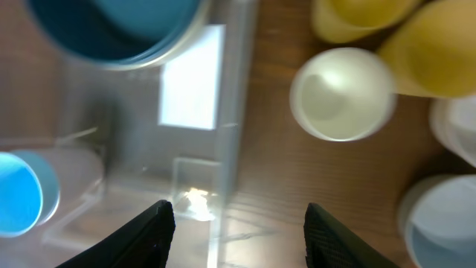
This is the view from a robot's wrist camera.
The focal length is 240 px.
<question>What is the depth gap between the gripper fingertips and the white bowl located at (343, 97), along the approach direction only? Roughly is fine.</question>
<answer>19cm</answer>
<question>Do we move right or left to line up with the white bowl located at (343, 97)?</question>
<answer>right</answer>
